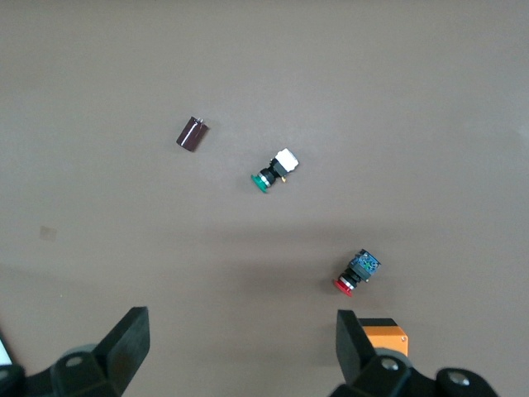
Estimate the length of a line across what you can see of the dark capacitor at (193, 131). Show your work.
Real span ≈ 5.6 cm
Opposite edges: (183, 148), (202, 119)
Span in the image = √((202 − 183)² + (148 − 119)²) = 35 px
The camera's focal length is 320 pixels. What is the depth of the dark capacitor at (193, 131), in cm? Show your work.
Distance = focal length × real span ÷ span in the image = 320 × 5.6 ÷ 35 = 51.2 cm
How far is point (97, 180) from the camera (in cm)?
56.0
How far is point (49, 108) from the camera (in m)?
0.55
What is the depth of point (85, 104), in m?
0.55
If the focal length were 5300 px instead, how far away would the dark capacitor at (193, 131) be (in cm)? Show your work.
Distance = focal length × real span ÷ span in the image = 5300 × 5.6 ÷ 35 = 848.0 cm
